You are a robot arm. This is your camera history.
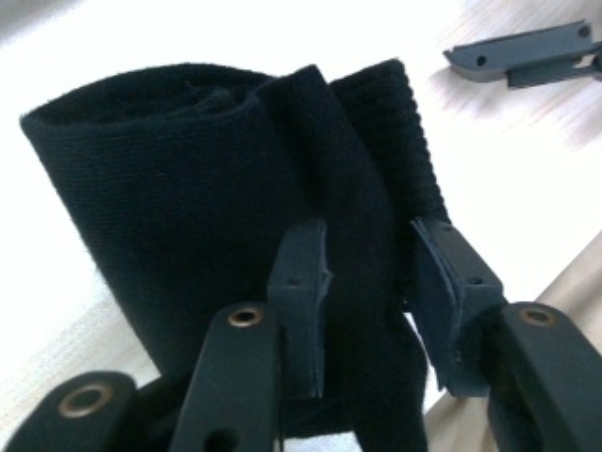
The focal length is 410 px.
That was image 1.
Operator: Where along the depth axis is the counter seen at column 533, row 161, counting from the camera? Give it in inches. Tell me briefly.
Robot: Maybe 6.1 in.
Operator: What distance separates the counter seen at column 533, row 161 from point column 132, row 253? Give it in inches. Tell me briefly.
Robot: Looks like 5.9 in.
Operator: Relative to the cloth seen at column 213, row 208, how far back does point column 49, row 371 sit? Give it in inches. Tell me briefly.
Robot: Just about 1.6 in.
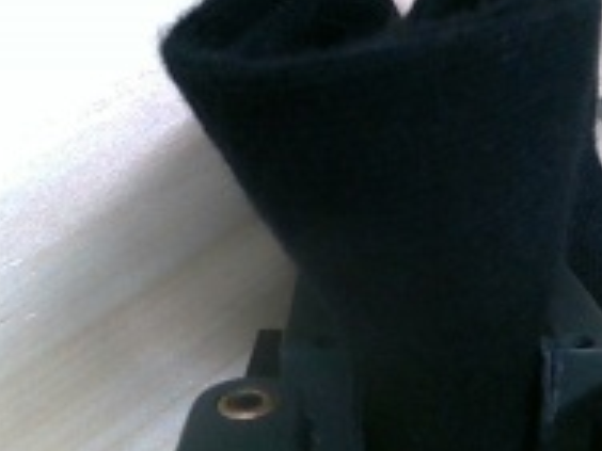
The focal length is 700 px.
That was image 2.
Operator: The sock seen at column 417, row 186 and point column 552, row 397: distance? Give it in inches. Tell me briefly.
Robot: About 1.4 in apart.
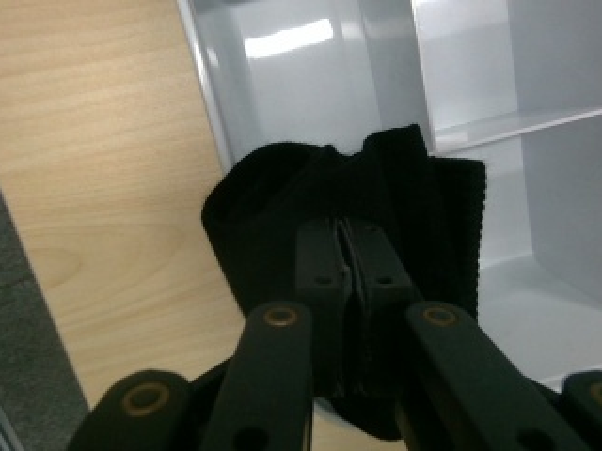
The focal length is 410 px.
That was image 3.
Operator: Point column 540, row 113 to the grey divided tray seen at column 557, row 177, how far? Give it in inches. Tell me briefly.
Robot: Approximately 1.1 in.
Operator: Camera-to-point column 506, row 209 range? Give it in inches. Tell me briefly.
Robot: 7.5 in.
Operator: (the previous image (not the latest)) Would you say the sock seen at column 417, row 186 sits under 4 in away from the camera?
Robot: Yes.
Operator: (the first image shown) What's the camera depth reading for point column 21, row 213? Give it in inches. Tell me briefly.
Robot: The depth is 4.4 in.
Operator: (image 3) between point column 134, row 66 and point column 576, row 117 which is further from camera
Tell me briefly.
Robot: Point column 134, row 66 is further away.
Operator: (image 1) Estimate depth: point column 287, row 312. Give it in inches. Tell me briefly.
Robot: Looks like 2.7 in.
